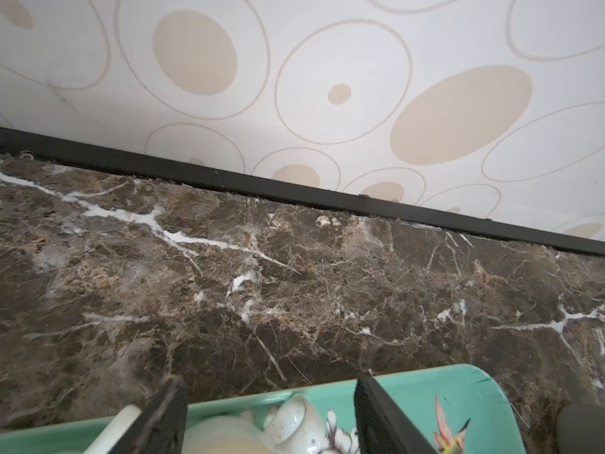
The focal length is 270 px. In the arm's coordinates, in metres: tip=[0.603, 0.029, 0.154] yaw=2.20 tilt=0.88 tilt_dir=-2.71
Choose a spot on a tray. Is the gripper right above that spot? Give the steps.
Tray: at (470, 396)
Where the gripper would land: (229, 376)
Gap right in the picture ≈ 0.231 m
Gap up in the picture ≈ -0.020 m
Picture right, in the arm's axes = (cos(yaw), sin(yaw)) = (cos(2.20), sin(2.20)) = (-0.589, 0.808)
Picture up, in the arm's axes = (-sin(yaw), cos(yaw)) = (-0.808, -0.589)
Move = gap right × picture right + gap up × picture up = 0.231 × (-0.589, 0.808) + (-0.020) × (-0.808, -0.589) = (-0.120, 0.198) m
Goal = tip + move = (0.603, 0.029) + (-0.120, 0.198) = (0.483, 0.227) m
Length of the move = √((-0.120)² + 0.198²) = 0.232 m
Lined up (within 0.02 m)? 0.232 ≥ 0.02, so no
